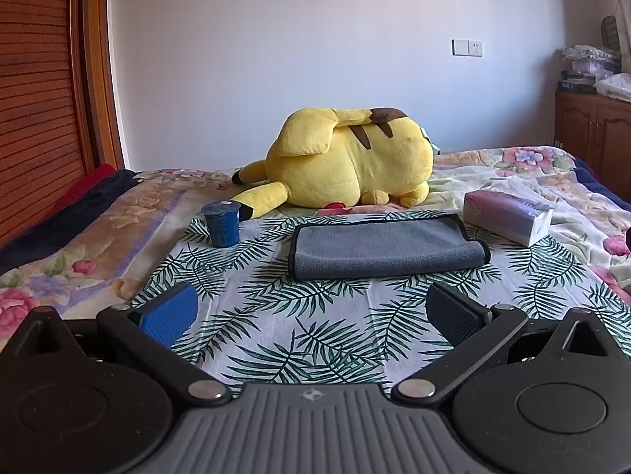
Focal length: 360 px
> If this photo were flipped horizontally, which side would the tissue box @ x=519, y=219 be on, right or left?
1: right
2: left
2
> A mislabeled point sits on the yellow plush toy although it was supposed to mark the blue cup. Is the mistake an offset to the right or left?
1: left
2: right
2
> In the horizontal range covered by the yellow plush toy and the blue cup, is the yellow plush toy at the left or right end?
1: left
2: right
2
